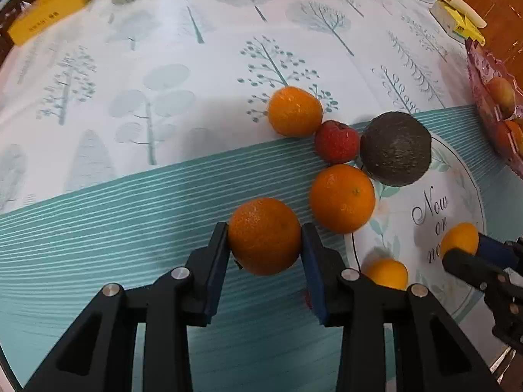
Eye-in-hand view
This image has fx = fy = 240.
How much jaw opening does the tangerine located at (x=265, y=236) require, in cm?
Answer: About 3.5 cm.
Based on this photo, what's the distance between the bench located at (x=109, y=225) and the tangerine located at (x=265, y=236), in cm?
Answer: About 12.1 cm.
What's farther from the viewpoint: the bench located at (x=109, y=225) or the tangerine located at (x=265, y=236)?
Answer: The bench.
